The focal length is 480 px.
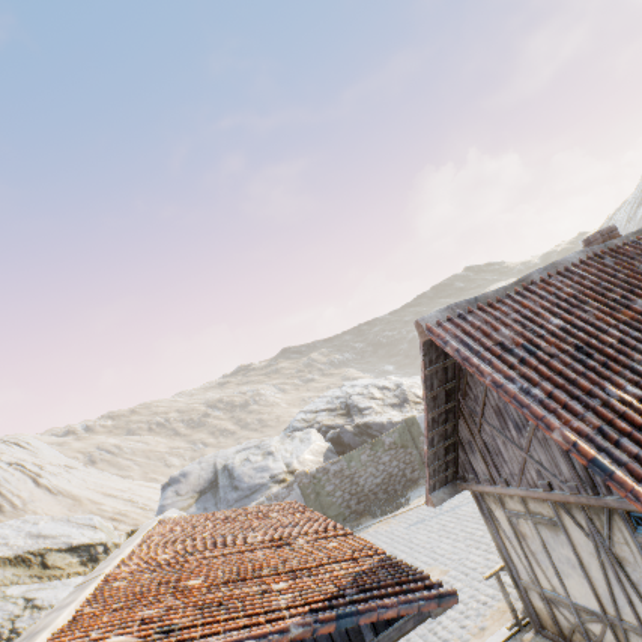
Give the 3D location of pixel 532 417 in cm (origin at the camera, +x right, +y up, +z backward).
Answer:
(238, -108, -512)

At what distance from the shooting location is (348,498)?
24.2 metres

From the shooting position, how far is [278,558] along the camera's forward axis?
26.5 feet

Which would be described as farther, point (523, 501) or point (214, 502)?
point (214, 502)

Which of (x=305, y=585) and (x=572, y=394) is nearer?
(x=572, y=394)

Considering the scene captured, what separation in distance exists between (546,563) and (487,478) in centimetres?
165

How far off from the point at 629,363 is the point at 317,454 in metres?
23.4

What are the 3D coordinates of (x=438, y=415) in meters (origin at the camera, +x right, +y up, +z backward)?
(2.03, -1.61, -8.00)

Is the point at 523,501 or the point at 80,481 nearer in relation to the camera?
the point at 523,501

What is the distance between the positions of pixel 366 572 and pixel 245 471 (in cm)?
2094

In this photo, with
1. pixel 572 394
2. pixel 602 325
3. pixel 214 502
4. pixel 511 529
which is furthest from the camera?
pixel 214 502

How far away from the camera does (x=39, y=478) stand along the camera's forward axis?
4598 cm

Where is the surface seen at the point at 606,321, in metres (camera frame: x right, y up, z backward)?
(3.99, -0.01, -6.20)

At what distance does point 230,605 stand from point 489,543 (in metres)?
10.3

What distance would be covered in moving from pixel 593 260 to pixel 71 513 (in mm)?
45586

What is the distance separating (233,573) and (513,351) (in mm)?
5145

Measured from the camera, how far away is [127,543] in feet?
39.1

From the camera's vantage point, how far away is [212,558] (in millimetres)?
8775

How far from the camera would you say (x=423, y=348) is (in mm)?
7055

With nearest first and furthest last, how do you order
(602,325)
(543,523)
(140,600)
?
(602,325), (140,600), (543,523)

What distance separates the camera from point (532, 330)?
6332mm

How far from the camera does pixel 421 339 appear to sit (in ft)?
22.8

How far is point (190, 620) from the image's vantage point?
5.56 meters
